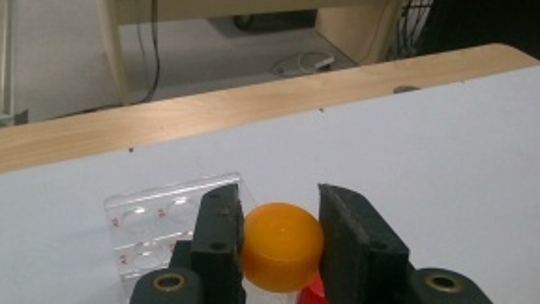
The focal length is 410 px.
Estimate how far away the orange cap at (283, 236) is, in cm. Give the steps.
Actual size ≈ 2.3 cm
Endpoints: (279, 292), (286, 204)
Size in pixels = sqrt((286 - 279)^2 + (292 - 204)^2) = 88 px
Distance from the camera = focal length * actual size / size in pixels = 410 * 2.3 / 88 = 10.7 cm
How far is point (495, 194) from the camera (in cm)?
34.9
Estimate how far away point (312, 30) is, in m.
2.242
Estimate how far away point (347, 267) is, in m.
0.084
